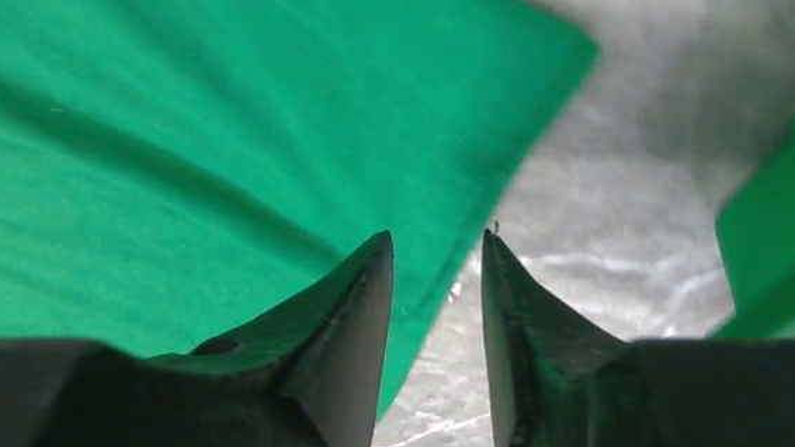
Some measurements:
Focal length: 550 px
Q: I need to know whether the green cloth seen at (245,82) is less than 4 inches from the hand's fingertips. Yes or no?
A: yes
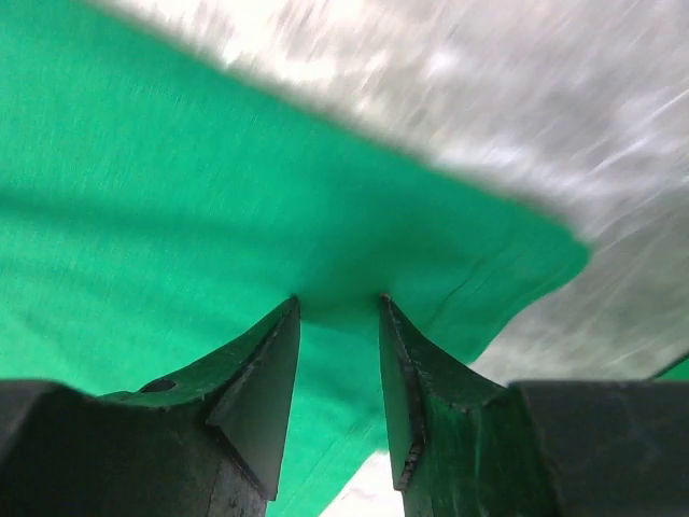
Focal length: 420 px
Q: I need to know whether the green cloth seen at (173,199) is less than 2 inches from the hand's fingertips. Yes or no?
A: no
